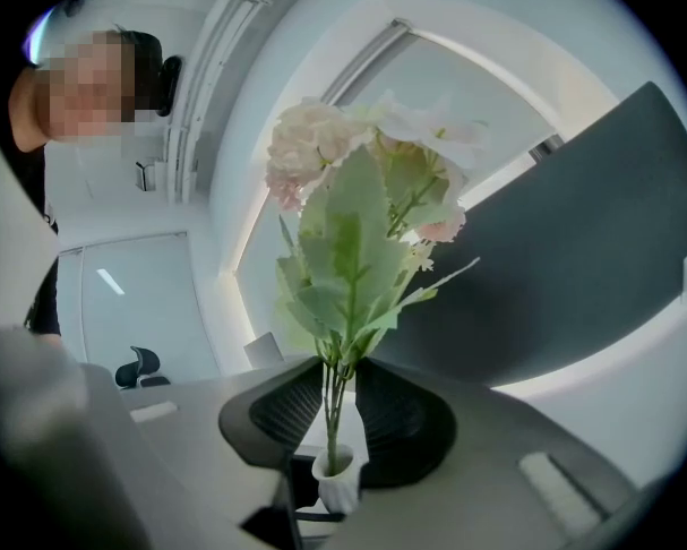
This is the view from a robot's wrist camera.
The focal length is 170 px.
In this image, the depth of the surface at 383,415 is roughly 0.071 meters.
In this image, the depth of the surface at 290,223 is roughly 0.751 meters.
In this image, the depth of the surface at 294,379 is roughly 0.072 meters.
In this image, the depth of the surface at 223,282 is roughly 1.469 meters.
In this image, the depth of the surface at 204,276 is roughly 1.374 meters.
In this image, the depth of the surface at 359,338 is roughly 0.091 meters.
